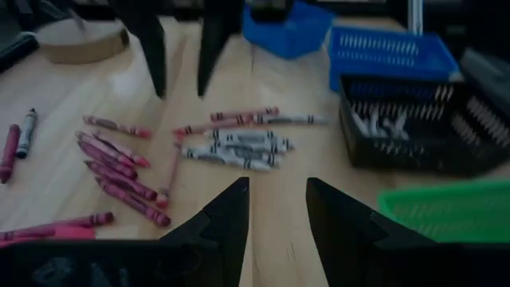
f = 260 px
Operator: The grey crayon at pixel [30, 119] vs. the green basket at pixel [456, 212]: which is farther from the gripper fingertips?
Robot: The grey crayon.
Operator: in the photo, does the dark red crayon at pixel [112, 190] have to go down or up to get to the grey crayon at pixel [30, 119]?
Robot: Up.
Operator: In terms of the image's left and right, which way does the black basket at pixel [457, 126] go to reach the dark red crayon at pixel [112, 190]?
Robot: Left.
Operator: Is the green basket at pixel [456, 212] a place that the black basket at pixel [457, 126] reaches by moving closer to the camera or farther from the camera?
Robot: Closer.
